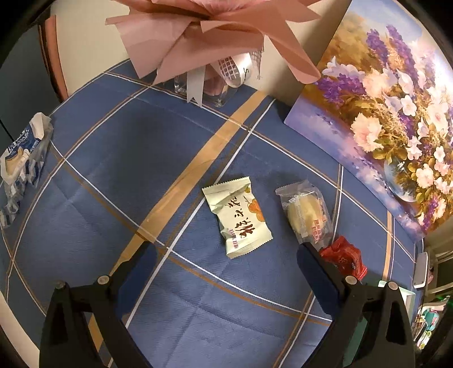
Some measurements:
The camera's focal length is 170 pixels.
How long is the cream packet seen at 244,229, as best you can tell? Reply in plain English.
Roughly 8.9 cm at its longest.
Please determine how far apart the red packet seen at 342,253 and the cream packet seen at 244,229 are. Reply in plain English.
Approximately 14.1 cm.
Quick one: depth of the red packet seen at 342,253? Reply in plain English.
18.5 cm or so.
